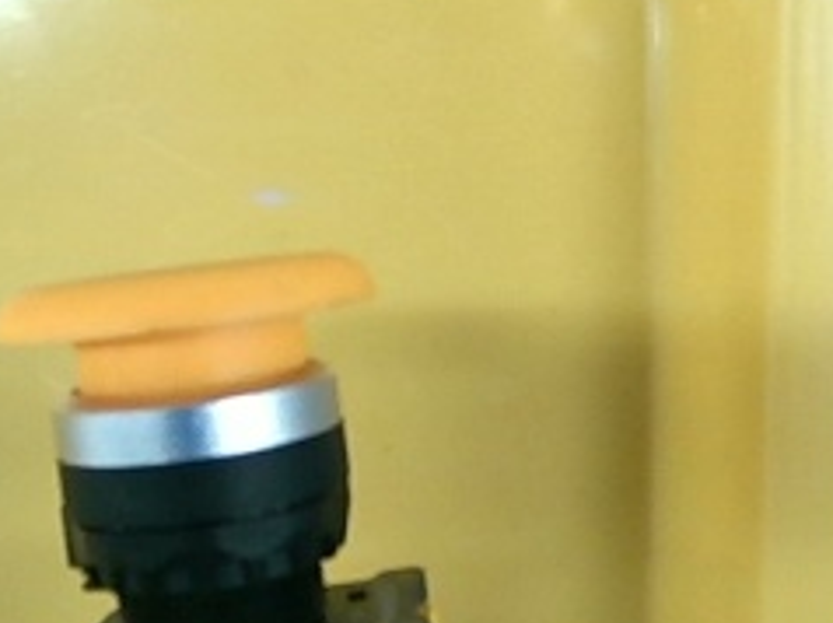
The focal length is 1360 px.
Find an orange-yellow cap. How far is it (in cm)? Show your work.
Pixel: (187, 334)
Edge pixels: (177, 271), (193, 399)
Span in the image = sqrt((193 - 177)^2 + (399 - 271)^2) = 129 px
Real span: about 1.3 cm
Distance = focal length * real span / span in the image = 1360 * 1.3 / 129 = 13.7 cm
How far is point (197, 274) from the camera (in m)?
0.13
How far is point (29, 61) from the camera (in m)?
0.21
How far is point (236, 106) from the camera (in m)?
0.21
